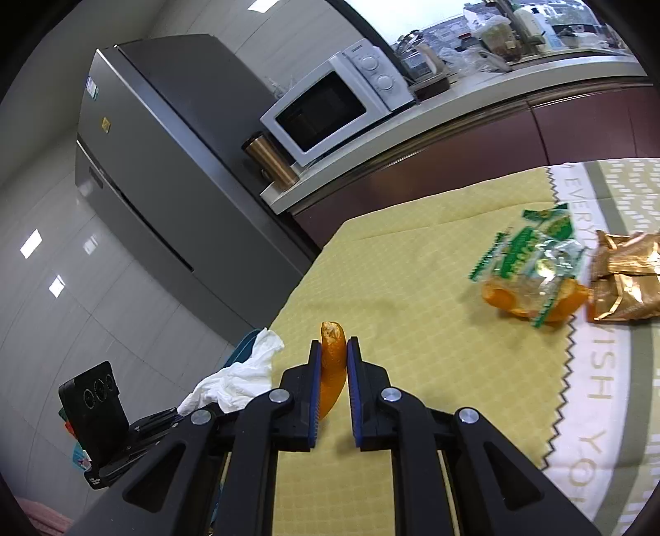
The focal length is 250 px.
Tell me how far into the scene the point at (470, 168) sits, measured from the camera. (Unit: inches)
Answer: 18.6 inches
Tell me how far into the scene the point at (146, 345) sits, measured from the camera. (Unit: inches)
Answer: 42.7 inches
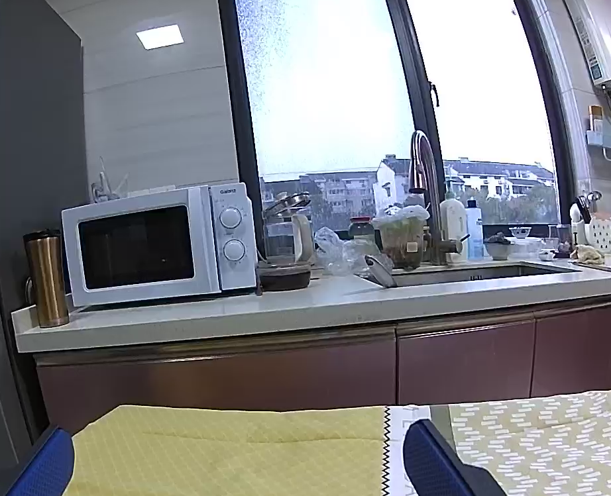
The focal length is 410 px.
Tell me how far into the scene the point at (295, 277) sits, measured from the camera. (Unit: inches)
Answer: 37.9 inches
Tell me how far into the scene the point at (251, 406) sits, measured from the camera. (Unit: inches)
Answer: 27.9 inches
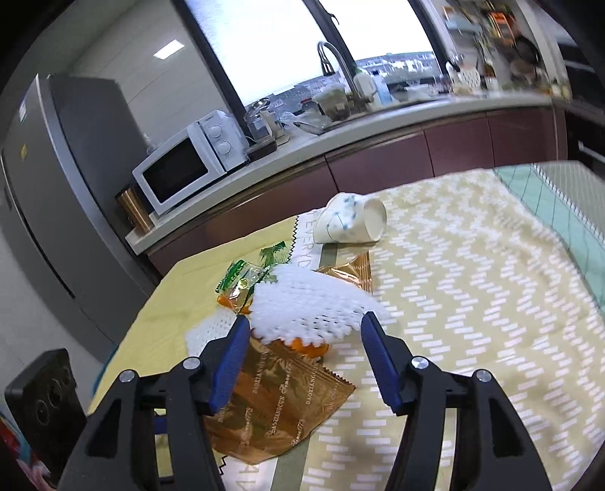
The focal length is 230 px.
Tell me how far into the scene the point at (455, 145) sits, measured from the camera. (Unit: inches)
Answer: 23.5 inches
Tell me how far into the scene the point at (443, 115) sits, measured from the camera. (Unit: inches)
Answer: 21.2 inches
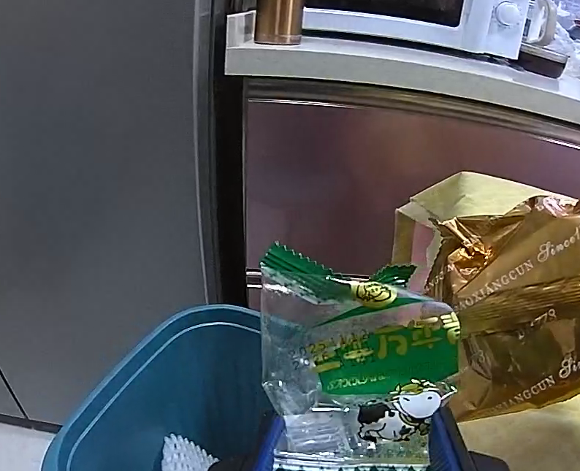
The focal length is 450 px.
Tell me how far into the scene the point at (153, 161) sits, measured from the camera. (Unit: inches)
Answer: 22.3 inches
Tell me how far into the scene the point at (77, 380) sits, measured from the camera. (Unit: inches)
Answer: 31.4 inches
